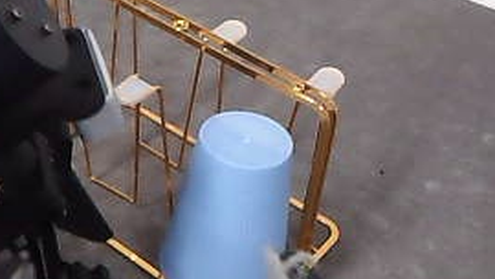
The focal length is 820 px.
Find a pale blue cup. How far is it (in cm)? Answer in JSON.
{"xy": [233, 199], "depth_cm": 46.9}
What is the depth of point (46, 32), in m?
0.343
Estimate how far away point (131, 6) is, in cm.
53.6
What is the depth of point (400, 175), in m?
0.665
